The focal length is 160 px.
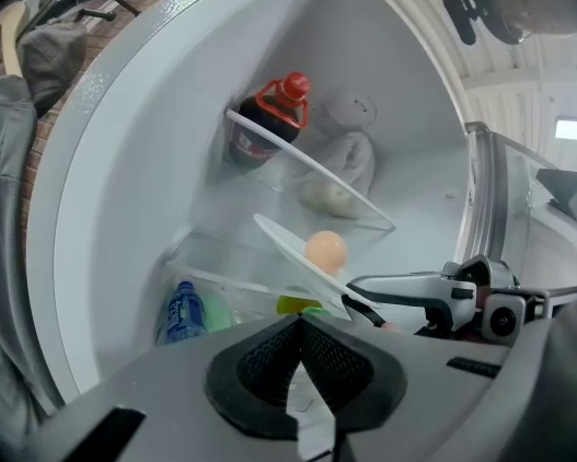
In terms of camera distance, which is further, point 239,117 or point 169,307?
point 169,307

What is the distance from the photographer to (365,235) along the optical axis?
0.43 m

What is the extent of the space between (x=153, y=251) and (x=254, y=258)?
1.243ft

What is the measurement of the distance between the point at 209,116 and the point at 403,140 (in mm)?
428

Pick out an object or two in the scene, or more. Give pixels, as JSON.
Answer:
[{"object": "blue water bottle", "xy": [181, 313]}, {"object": "plate", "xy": [298, 261]}]

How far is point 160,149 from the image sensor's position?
8.0 cm

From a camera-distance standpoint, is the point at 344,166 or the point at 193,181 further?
the point at 344,166

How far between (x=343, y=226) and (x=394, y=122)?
325mm

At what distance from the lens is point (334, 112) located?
13.18 inches

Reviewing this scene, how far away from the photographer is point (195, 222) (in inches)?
16.34

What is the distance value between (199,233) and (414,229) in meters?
0.54

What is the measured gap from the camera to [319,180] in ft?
1.41

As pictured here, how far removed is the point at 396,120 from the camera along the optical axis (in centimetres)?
28.6

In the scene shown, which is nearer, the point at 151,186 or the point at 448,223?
the point at 151,186

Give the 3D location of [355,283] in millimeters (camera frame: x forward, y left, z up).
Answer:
(126, -55, -43)

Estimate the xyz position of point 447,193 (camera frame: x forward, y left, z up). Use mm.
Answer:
(261, -337, 83)

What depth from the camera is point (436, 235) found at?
26.7 centimetres

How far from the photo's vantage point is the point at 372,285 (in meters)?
0.12
